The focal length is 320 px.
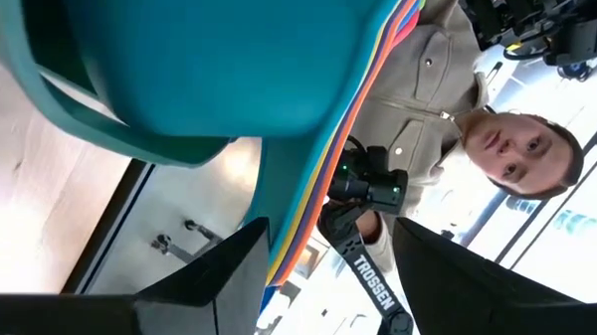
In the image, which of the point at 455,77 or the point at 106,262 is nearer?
the point at 106,262

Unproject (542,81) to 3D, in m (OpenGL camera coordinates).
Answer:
(2.208, 0.782, -2.882)

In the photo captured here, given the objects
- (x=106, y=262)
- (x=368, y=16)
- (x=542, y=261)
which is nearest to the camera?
(x=368, y=16)

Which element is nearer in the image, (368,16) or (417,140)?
(368,16)

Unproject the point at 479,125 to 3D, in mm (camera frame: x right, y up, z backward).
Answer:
(359, 83, -636)

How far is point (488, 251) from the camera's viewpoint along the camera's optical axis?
8.265 feet

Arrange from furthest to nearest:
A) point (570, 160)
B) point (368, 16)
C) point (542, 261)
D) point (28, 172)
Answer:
point (542, 261), point (570, 160), point (28, 172), point (368, 16)

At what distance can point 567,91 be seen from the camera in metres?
2.709

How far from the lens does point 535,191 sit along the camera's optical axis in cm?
58.5

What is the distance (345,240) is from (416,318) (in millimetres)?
340

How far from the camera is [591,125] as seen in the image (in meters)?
2.383

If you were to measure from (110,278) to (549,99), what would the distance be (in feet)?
11.724

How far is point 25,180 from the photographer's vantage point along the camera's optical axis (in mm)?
135

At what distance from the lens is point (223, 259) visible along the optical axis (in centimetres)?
7.3

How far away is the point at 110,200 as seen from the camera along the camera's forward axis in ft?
0.680

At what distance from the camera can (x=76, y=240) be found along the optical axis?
0.201 m

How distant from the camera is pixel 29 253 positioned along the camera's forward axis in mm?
167

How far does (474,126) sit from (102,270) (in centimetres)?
66.2

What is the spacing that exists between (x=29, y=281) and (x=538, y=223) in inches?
114.67

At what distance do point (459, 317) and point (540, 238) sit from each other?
9.449ft

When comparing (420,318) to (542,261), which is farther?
(542,261)

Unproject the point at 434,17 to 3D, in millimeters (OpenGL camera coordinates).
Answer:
(249, 275, -589)

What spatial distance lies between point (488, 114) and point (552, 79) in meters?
2.972
